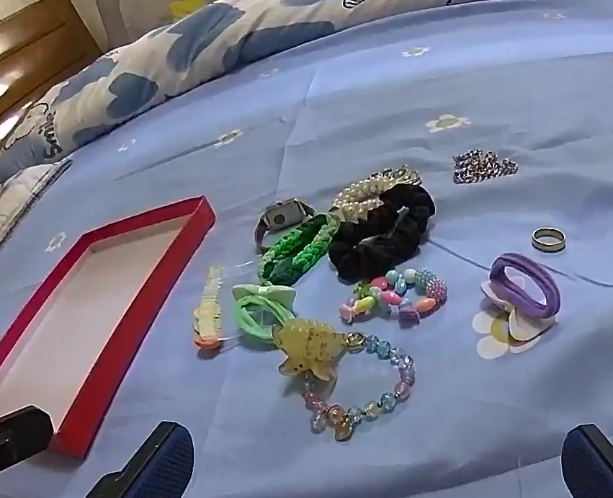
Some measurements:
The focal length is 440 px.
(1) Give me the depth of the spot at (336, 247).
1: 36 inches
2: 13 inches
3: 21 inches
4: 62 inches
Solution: 2
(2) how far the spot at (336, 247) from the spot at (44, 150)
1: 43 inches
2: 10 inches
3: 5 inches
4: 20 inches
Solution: 1
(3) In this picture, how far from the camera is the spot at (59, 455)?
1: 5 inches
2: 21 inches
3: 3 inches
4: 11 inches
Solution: 4
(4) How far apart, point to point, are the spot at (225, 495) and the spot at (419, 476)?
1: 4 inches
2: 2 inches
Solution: 1
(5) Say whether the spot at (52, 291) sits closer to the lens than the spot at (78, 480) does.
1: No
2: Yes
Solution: 1
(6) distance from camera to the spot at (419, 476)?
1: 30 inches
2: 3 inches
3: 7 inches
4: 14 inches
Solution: 3
